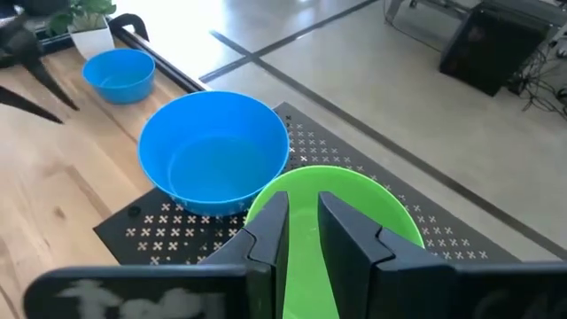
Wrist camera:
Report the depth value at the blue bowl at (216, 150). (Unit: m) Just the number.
0.28
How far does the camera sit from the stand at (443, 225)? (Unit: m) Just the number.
0.26
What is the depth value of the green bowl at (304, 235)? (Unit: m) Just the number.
0.23
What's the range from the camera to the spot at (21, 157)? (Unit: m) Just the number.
0.43
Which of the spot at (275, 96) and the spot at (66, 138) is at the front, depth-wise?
spot at (66, 138)
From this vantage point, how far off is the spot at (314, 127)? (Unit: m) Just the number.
0.32
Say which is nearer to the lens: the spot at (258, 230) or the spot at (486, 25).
spot at (258, 230)
